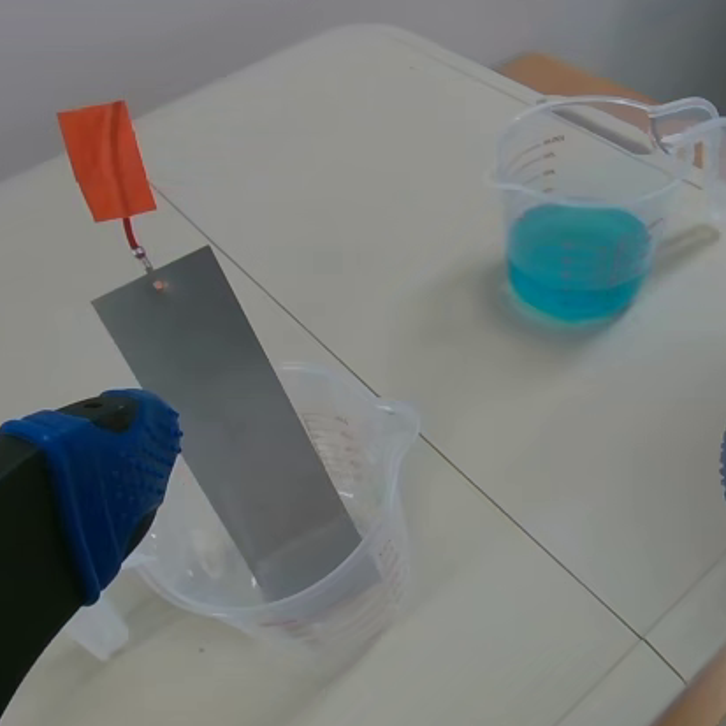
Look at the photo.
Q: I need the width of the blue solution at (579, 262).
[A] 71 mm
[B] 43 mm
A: [A] 71 mm
